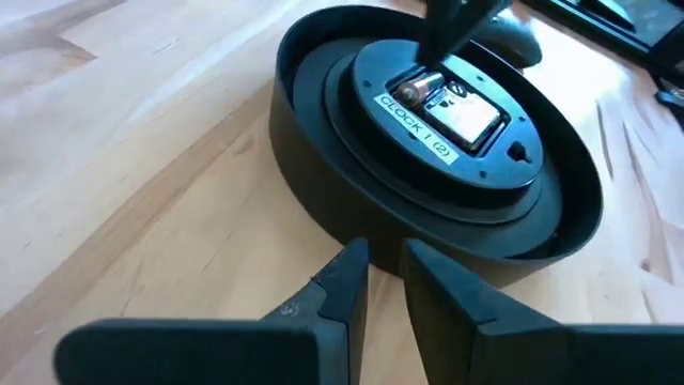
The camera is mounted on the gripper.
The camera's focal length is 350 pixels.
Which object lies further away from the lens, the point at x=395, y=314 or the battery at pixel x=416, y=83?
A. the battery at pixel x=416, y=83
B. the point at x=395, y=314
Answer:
A
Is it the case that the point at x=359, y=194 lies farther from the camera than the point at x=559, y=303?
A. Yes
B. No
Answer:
B
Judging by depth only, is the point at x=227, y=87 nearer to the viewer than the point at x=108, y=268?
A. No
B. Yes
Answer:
A
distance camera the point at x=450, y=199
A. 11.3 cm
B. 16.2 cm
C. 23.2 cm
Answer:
B
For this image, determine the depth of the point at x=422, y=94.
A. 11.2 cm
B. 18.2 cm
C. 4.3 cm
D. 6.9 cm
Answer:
B
